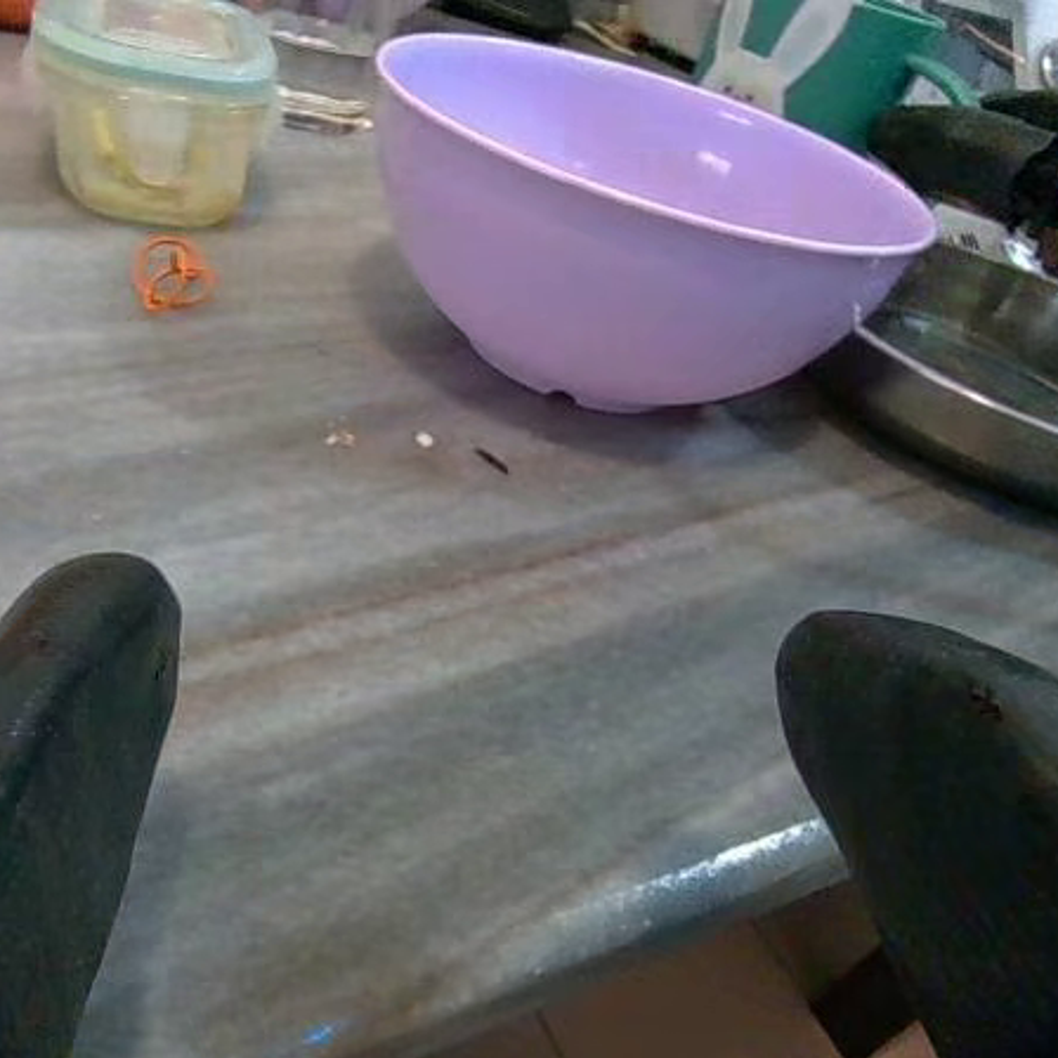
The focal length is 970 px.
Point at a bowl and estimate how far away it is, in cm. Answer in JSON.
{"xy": [650, 211], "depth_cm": 19.0}
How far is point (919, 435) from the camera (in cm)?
27.1
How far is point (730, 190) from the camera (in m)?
0.294
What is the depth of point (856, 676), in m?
0.092
